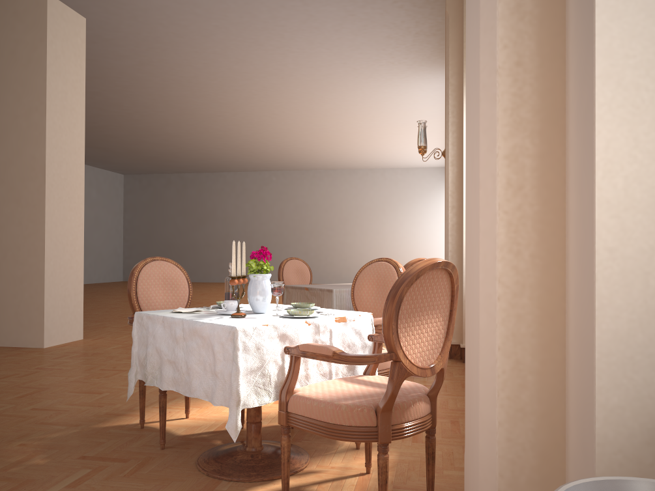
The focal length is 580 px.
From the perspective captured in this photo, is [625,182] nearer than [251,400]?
Yes

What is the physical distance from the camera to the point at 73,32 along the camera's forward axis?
20.8 ft

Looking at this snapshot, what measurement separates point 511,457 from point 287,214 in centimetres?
1959

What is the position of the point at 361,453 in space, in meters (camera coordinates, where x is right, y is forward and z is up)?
(0.16, 2.73, -0.99)

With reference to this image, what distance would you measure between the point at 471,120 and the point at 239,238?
19.8 metres

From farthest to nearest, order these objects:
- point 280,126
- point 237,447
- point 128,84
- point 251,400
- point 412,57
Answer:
point 280,126, point 128,84, point 412,57, point 237,447, point 251,400

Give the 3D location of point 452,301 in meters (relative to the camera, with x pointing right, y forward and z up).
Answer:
(0.46, 2.12, -0.21)

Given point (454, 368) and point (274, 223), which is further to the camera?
point (274, 223)

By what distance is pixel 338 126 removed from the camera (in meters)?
13.6

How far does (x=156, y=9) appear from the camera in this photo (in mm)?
7195

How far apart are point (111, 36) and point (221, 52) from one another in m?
1.55

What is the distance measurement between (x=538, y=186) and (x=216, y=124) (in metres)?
13.0

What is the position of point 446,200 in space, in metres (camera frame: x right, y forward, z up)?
(1.11, 5.36, 0.42)

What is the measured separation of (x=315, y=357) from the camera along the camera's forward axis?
2.02 meters

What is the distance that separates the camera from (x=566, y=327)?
1.03m

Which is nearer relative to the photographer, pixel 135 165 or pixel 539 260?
pixel 539 260

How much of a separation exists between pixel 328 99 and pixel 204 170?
34.1 ft

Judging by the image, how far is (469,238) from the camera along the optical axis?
1.41 meters

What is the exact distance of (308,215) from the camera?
66.8 feet

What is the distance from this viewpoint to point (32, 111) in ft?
19.4

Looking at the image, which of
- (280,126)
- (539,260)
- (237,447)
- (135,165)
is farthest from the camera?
(135,165)

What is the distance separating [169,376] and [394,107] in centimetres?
1024

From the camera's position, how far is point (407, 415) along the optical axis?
6.54ft
